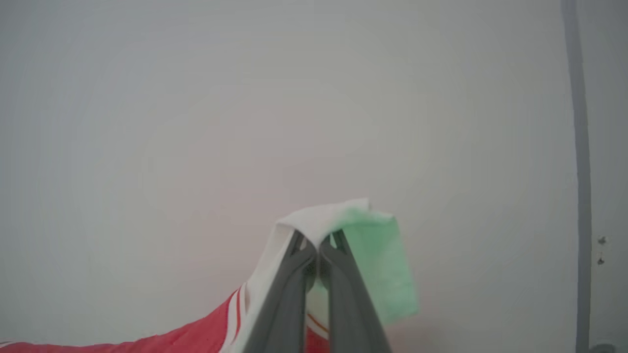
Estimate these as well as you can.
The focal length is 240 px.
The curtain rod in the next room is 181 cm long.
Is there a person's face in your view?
No, there is no face in view.
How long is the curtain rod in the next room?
181 cm
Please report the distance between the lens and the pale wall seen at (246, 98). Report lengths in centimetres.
34.6 centimetres.
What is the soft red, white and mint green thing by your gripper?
A piece of fabric, possibly a garment
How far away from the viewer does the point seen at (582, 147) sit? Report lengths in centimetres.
28.7 centimetres.
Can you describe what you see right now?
My dark gripper fingers are at a piece of red, white and mint green fabric in front of a plain pale grey background.
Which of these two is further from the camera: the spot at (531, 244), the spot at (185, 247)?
The spot at (185, 247).
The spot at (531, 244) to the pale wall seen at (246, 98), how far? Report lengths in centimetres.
43.5 centimetres.
